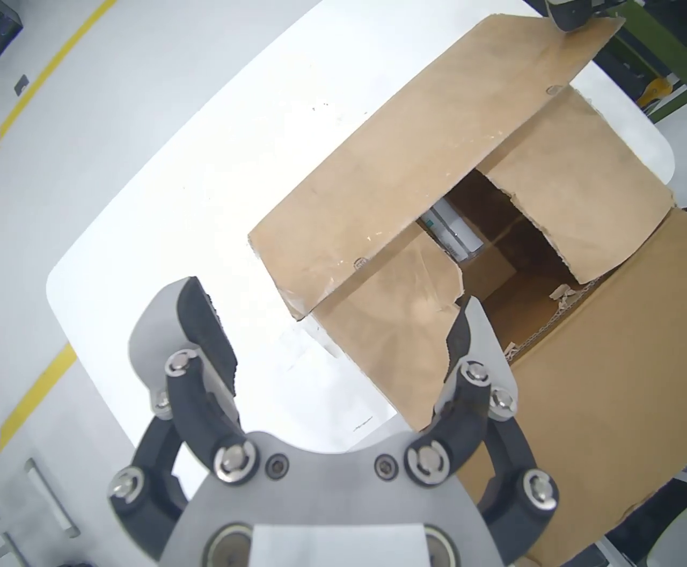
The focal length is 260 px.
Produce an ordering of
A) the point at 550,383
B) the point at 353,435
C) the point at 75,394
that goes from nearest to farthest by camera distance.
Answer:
the point at 550,383 → the point at 353,435 → the point at 75,394

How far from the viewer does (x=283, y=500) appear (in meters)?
0.054

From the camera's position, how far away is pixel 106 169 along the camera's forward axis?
113.6cm

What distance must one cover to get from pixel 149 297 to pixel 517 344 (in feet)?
1.729

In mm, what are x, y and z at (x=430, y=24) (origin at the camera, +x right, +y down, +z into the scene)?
(154, -419, 379)

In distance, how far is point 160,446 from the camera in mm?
74

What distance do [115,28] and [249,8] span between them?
2.523ft

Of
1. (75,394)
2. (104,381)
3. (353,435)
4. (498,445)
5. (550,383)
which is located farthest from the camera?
(75,394)

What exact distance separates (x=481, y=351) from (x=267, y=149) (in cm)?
43.7

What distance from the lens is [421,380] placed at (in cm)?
20.8

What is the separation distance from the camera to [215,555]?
0.160ft

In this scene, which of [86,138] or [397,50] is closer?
[397,50]

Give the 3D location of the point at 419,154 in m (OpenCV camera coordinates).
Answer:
(0.060, -0.092, 0.177)

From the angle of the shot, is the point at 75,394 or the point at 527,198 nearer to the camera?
the point at 527,198

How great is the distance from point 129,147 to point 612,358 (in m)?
1.647

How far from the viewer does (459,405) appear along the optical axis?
0.073 metres

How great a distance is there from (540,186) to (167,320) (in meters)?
0.263

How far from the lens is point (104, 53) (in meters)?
1.159

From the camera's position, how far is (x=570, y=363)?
0.180m

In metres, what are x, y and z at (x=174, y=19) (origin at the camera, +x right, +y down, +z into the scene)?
(-0.779, -1.296, 1.113)

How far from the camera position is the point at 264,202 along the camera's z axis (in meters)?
0.412

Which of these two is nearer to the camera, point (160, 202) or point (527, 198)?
point (527, 198)

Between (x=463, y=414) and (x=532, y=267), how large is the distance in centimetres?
32.9
